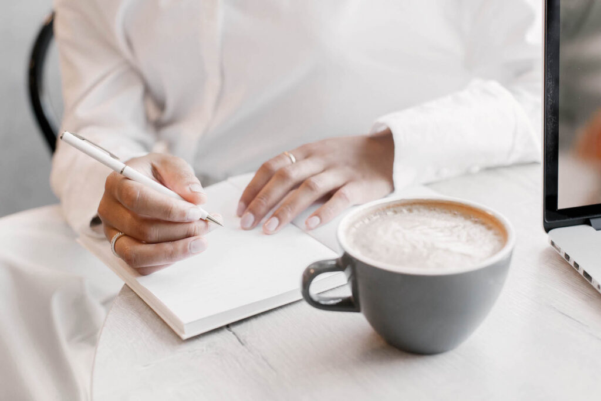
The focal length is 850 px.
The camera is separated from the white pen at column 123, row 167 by six hundred millimetres.
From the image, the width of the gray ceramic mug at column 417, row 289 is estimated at one hundred nine millimetres.
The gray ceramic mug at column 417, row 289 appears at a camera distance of four hundred fifty-four millimetres.
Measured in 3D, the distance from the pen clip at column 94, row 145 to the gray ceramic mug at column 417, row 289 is two hundred seventy millimetres.
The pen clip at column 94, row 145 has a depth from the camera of six hundred three millimetres.
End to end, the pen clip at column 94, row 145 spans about forty millimetres.
